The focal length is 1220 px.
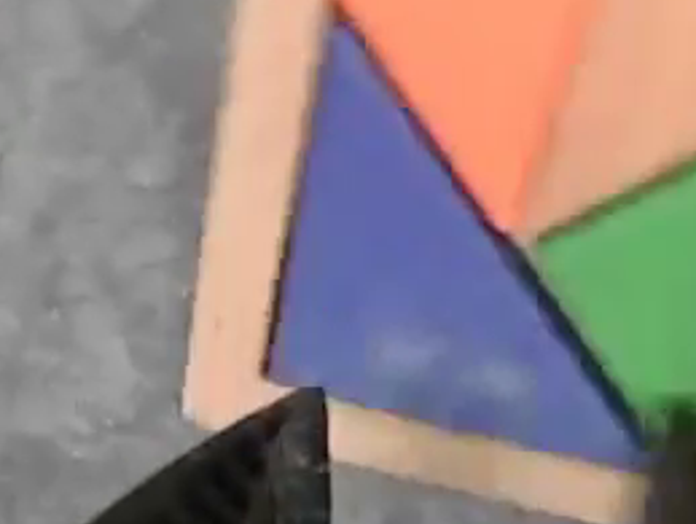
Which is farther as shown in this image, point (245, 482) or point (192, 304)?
point (192, 304)

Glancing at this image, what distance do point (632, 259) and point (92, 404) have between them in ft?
0.256

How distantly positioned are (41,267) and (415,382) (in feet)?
0.168

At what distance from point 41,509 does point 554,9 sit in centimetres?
10.7

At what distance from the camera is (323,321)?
0.507ft

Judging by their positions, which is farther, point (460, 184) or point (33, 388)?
point (33, 388)

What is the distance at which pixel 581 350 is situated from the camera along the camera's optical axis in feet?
0.496

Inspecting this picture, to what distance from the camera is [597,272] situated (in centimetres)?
14.4

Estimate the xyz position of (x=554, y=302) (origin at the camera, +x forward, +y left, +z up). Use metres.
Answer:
(0.148, -0.025, -0.005)

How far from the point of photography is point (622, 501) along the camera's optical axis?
0.163 metres

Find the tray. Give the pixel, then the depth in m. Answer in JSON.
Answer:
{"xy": [251, 106], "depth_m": 0.140}

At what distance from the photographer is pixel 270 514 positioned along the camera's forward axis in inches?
4.41

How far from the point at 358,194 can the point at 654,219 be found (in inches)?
1.36

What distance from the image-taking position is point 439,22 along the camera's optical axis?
130 mm

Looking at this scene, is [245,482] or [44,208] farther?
[44,208]

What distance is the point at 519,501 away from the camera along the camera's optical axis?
166mm

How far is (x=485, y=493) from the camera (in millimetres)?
166

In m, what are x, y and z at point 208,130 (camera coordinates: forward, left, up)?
(0.147, 0.017, 0.016)
